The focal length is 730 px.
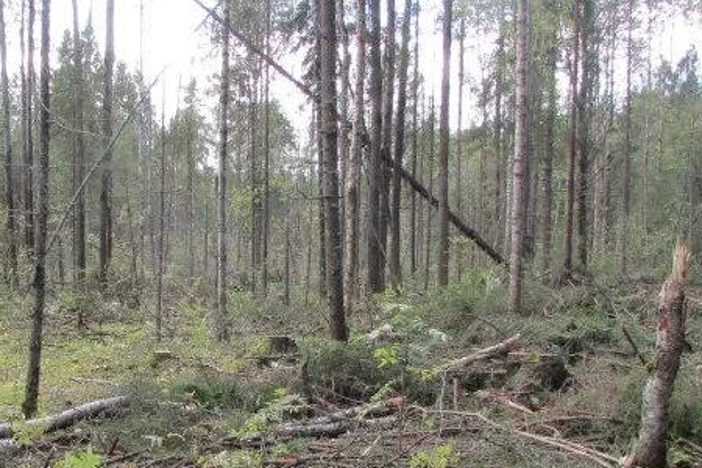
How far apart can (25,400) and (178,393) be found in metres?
1.92

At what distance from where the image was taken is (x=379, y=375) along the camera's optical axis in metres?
8.80

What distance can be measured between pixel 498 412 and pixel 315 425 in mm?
1922

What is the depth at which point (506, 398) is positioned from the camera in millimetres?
7864

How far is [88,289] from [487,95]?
15.0 metres

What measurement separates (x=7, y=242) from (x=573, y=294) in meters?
14.4

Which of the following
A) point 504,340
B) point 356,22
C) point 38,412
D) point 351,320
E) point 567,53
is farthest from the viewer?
point 567,53

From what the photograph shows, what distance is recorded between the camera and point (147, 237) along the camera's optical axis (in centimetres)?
3251

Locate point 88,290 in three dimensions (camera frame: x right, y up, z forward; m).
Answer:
(-7.38, -1.58, 19.60)

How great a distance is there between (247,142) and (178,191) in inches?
268

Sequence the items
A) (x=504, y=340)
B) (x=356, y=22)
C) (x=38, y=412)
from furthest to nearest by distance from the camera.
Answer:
1. (x=356, y=22)
2. (x=504, y=340)
3. (x=38, y=412)

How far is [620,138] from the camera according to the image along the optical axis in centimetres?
3924

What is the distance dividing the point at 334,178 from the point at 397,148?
29.6 ft

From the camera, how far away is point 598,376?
25.3 ft

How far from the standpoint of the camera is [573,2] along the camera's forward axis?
63.8 feet

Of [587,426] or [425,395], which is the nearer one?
[587,426]

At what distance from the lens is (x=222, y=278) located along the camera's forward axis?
15.6 metres

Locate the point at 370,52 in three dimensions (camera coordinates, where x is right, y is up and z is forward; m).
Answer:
(0.31, 4.25, 18.68)

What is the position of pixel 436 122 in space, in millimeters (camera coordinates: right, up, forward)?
(2993, 4072, 29743)

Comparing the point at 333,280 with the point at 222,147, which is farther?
the point at 222,147

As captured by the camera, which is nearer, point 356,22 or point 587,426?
point 587,426

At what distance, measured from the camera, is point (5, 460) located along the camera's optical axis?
19.3 ft

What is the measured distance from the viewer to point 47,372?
10988 millimetres
